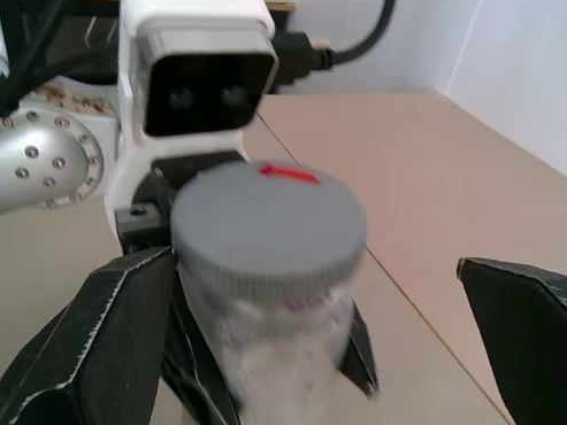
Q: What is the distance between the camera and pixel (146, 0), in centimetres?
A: 12.6 centimetres.
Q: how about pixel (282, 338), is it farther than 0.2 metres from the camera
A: no
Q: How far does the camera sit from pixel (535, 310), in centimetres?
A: It's 7.5 centimetres away.
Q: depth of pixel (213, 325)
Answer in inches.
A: Pixel (213, 325) sits about 4.2 inches away.
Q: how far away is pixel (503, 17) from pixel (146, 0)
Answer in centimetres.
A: About 72.7 centimetres, straight-line.
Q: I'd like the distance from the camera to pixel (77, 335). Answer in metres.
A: I'd estimate 0.063 metres.
